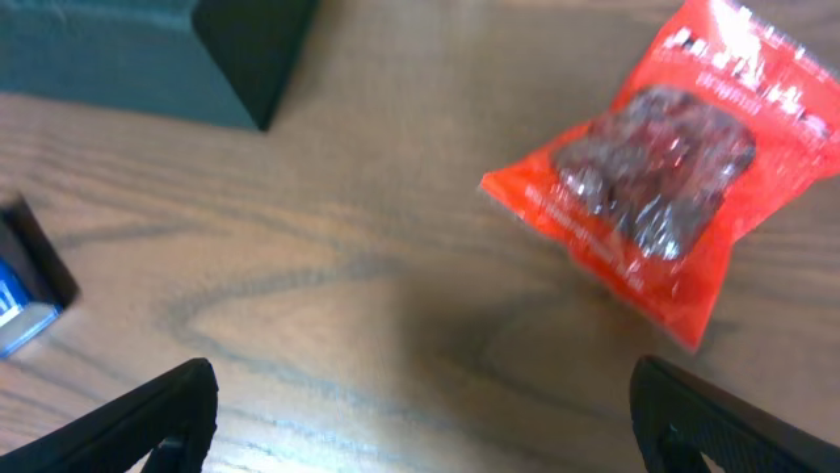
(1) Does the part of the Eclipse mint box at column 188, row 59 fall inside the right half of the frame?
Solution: No.
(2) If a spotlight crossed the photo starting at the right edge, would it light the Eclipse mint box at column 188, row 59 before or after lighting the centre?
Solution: After.
